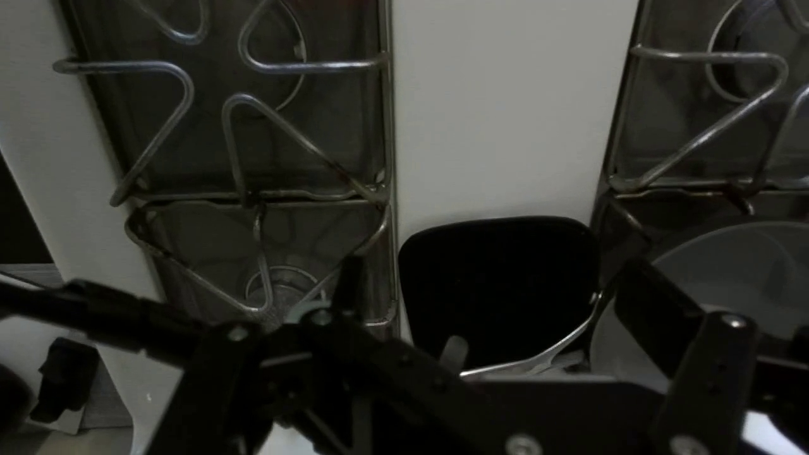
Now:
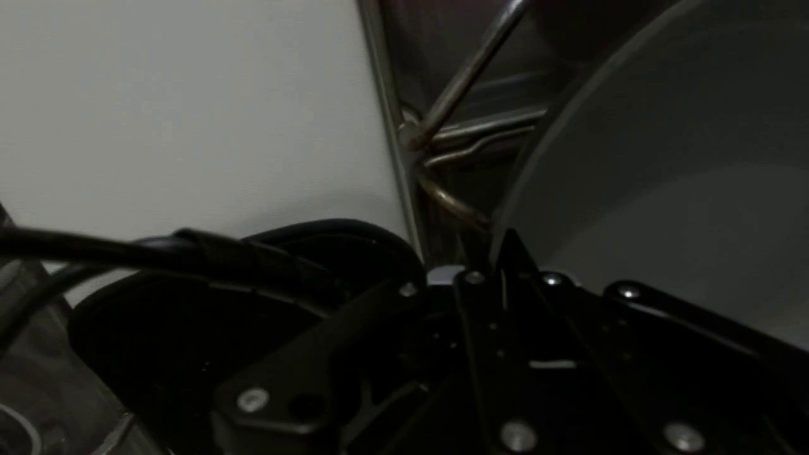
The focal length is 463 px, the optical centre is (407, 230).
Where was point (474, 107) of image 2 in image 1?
[646, 169]
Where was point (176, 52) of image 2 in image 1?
[516, 119]
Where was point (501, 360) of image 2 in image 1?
on the gripper
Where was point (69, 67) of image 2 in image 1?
[463, 117]
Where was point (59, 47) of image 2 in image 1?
[464, 107]
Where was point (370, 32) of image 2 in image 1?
[615, 127]
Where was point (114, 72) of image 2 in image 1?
[482, 123]
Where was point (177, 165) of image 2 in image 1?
[489, 173]
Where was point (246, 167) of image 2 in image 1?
[523, 180]
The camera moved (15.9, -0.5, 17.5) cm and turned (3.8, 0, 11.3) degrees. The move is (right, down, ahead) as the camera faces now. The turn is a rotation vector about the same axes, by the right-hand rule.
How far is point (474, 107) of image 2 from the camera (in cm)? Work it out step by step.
In image 1: (646, 169)
Lens distortion: small
Corrected for the turn = (646, 169) rotated by (-3.8, 0, -11.3) degrees = (630, 155)
Disparity in x = 630 - 474 = 156 px
Pixels from centre = 630 - 407 = 223 px
Depth = (focal length · move right - pixels from centre · move ahead) / disparity = (463 · 15.9 - 223 · 17.5) / 156 = (7361.7 - 3902.5) / 156 = 3459.2 / 156 = 22.2 cm
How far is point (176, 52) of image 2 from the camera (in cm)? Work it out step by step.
In image 1: (516, 119)
Lens distortion: small
Corrected for the turn = (516, 119) rotated by (-3.8, 0, -11.3) degrees = (494, 132)
Disparity in x = 494 - 176 = 318 px
Pixels from centre = 494 - 407 = 87 px
Depth = (focal length · move right - pixels from centre · move ahead) / disparity = (463 · 15.9 - 87 · 17.5) / 318 = (7361.7 - 1522.5) / 318 = 5839.2 / 318 = 18.4 cm
